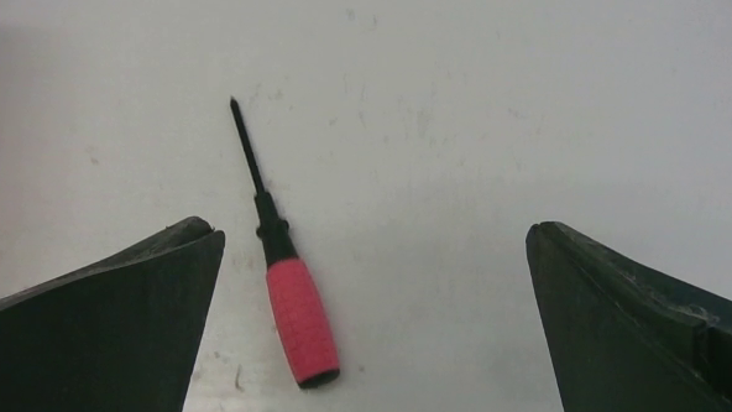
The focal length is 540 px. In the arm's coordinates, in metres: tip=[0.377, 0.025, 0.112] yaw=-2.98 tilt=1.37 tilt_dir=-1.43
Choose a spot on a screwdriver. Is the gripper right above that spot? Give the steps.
Screwdriver: at (301, 319)
Going straight down, the gripper lands at: (356, 321)
Offset right in the image ≈ -0.024 m
Offset up in the image ≈ -0.004 m
Image right, in the arm's axes = (cos(yaw), sin(yaw)) = (cos(-2.98), sin(-2.98)) = (-0.987, -0.161)
Image up, in the arm's axes = (-sin(yaw), cos(yaw)) = (0.161, -0.987)
Move = offset right × image right + offset up × image up = -0.024 × (-0.987, -0.161) + (-0.004) × (0.161, -0.987) = (0.023, 0.008) m
New position = tip + move = (0.377, 0.025) + (0.023, 0.008) = (0.400, 0.033) m
Length of the move = √(0.023² + 0.008²) = 0.024 m
Lined up (within 0.02 m)? 0.024 ≥ 0.02, so no
